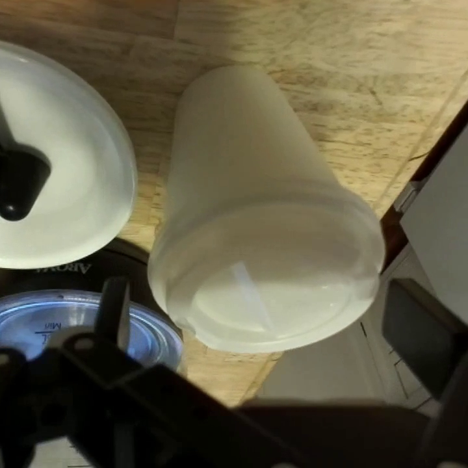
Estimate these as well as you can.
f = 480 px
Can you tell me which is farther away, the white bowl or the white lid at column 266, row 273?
the white bowl
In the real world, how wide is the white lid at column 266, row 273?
7.6 cm
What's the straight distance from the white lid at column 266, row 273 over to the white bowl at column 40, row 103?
15.5 cm
